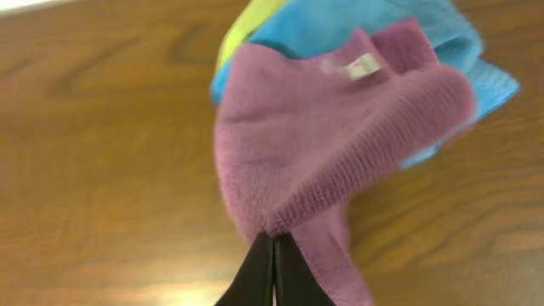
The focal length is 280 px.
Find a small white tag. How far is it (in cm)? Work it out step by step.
Position in the image: (365, 66)
Endpoints: (346, 74), (375, 60)
Apparent span = sqrt((375 - 346)**2 + (74 - 60)**2) = 32 px
True span ~ 2.6 cm
Depth = focal length * true span / apparent span = 280 * 2.6 / 32 = 22.8 cm
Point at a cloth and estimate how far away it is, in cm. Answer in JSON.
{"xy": [308, 29], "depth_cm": 23.9}
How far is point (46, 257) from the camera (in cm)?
28.7
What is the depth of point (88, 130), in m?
0.297
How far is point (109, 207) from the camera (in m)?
0.287
